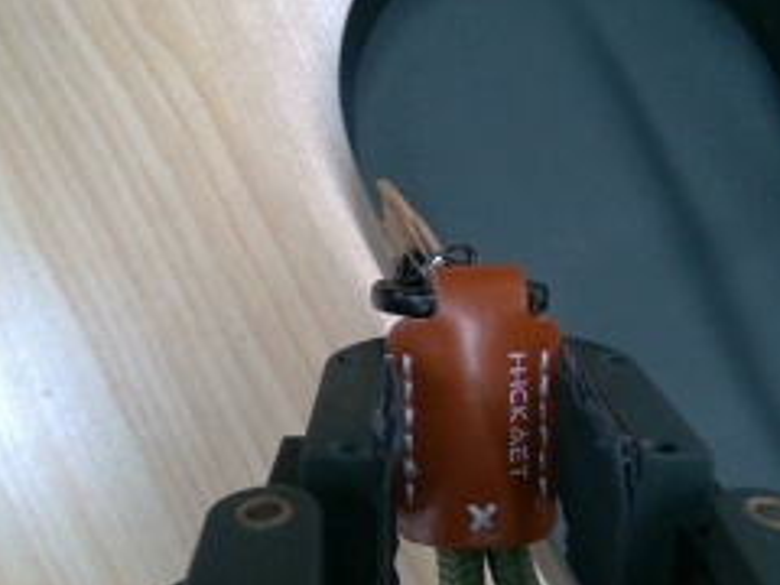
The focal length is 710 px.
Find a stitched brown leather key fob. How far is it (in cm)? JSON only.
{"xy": [476, 355], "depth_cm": 8.6}
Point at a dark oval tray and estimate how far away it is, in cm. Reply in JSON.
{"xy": [615, 118], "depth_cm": 24.9}
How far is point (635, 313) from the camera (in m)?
0.24
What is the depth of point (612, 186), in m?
0.25
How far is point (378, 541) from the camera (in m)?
0.07
